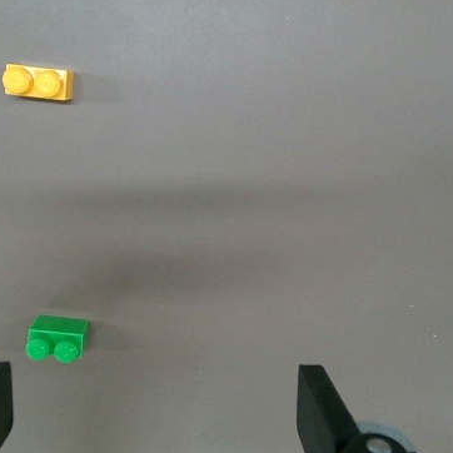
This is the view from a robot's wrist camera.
Which side should I shove the small green two-stud plastic brick seen at <60, 335> from, left or right, so it slides out of the frame across the closer side edge?
A. right
B. left
-> A.
Which vertical edge of the picture, left or right, is nearest to the small green two-stud plastic brick seen at <60, 335>?
A. left
B. right
-> A.
If the gripper needs to reach the yellow block seen at <26, 81>, does it go left or right from the camera's viewpoint?
A. right
B. left
-> B.
